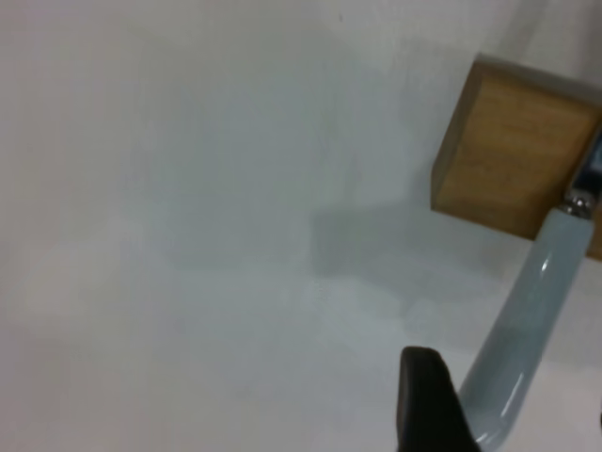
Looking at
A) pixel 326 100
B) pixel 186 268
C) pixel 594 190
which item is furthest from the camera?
pixel 186 268

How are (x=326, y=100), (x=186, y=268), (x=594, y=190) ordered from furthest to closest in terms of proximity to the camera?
(x=186, y=268) → (x=326, y=100) → (x=594, y=190)

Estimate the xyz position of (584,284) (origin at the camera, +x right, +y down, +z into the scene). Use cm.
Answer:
(8.7, 1.6, 17.5)

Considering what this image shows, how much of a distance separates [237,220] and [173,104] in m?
0.043

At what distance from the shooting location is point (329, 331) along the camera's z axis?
0.199 meters

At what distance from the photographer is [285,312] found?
20.0cm

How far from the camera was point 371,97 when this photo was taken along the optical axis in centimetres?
16.8

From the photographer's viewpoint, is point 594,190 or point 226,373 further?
point 226,373

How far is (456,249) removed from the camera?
179 mm

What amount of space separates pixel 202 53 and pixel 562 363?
5.88 inches

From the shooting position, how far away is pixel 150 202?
19.6 centimetres

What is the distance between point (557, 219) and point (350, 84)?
0.071 meters

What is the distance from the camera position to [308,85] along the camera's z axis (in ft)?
0.561

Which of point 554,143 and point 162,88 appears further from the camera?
point 162,88

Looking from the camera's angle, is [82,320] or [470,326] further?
[82,320]

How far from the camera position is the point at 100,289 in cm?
21.4

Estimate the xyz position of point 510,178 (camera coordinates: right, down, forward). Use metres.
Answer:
(0.051, -0.013, 0.138)

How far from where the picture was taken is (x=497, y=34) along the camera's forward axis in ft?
0.511

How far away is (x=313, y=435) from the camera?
0.217 m

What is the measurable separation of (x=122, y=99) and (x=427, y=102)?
0.314ft

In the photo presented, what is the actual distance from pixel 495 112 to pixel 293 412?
134 mm

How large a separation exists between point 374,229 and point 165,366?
0.099 metres

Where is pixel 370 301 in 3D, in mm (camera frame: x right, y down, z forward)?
(25, 24, 192)
